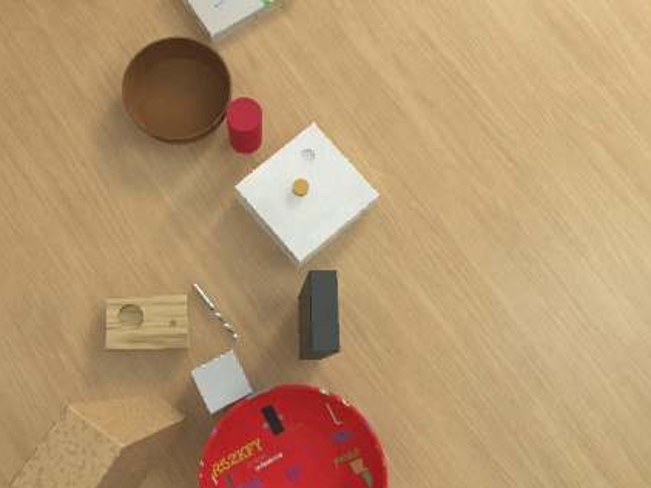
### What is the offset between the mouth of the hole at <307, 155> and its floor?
About 3mm.

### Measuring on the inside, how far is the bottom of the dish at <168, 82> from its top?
About 23mm.

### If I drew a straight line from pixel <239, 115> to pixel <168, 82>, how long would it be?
About 92mm.

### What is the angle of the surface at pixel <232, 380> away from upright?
About 90 degrees.

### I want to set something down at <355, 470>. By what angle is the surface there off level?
About 35 degrees.

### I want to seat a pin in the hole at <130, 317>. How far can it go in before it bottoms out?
About 6mm.

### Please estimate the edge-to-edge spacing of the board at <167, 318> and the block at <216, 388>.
About 18mm.

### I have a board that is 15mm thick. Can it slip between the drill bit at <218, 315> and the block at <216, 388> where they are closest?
Nope.

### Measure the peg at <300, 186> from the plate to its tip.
About 6mm.

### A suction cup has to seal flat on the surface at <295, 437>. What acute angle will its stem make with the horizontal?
About 90 degrees.

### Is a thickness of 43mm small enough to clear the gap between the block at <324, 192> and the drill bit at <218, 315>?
Yep.

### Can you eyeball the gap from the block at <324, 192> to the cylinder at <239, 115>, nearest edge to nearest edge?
About 20mm.

